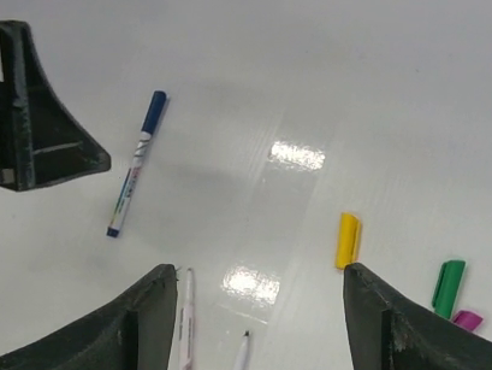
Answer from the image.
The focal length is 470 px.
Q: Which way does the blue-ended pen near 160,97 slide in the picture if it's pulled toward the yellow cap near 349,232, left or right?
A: right
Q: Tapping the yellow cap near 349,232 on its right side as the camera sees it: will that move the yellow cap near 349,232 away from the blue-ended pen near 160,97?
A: no
